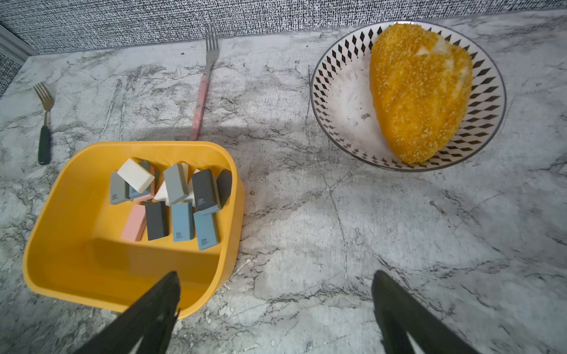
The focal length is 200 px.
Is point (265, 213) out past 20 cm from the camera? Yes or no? yes
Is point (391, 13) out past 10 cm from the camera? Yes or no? yes
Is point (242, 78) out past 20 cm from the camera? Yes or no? yes
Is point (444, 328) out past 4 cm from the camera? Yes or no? yes
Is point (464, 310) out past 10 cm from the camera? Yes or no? yes
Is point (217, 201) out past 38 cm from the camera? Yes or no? no
